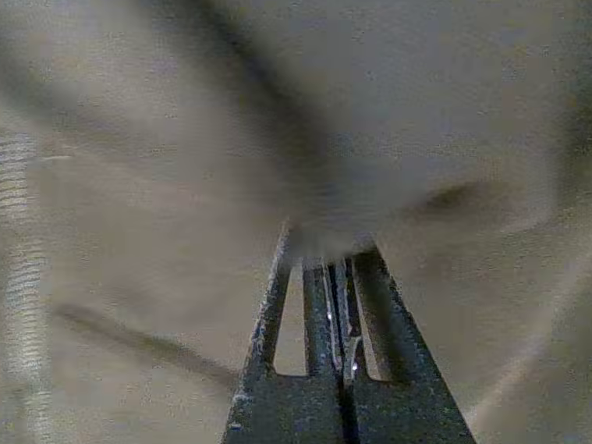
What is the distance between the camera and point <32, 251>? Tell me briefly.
In this image, the depth of point <32, 251> is roughly 19.2 cm.
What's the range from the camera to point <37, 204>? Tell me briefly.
Point <37, 204> is at a depth of 18.2 cm.
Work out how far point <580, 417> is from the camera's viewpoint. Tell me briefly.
Point <580, 417> appears at a camera distance of 17.6 cm.
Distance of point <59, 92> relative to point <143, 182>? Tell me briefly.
Taking depth into account, point <143, 182> and point <59, 92> are 3.7 cm apart.
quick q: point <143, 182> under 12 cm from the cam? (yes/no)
No
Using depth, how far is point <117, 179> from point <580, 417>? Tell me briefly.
A straight line from point <117, 179> to point <580, 417> would be 18.1 cm long.
